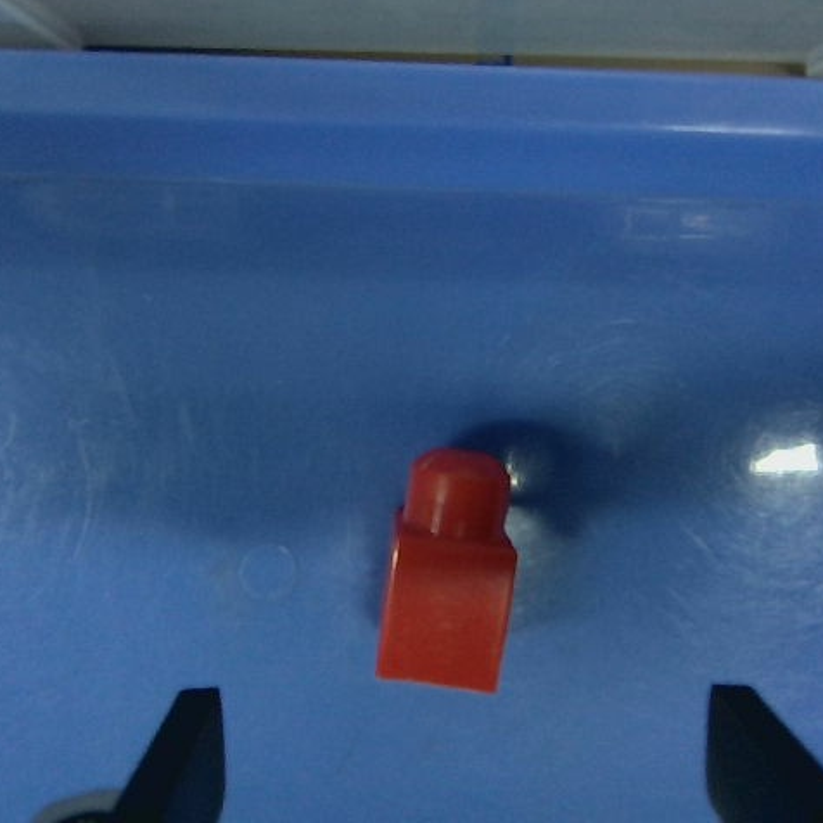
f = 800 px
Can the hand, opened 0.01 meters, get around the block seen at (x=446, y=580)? no
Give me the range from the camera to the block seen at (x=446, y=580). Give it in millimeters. 189 millimeters
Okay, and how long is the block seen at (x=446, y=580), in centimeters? 5.8 centimeters
